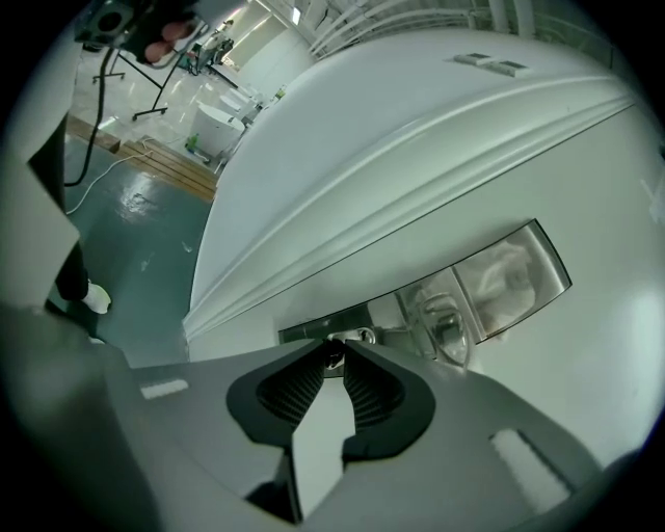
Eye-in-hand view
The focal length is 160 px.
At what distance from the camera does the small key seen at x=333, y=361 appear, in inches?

4.0 inches.

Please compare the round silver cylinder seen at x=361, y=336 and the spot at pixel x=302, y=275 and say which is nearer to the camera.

The round silver cylinder seen at x=361, y=336.

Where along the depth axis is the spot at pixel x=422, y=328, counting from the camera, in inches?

4.4 inches.

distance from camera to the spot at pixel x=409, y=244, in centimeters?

14.4 centimeters.

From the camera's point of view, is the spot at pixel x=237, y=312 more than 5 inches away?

Yes.

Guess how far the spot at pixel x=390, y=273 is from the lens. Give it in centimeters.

14.9 centimeters.

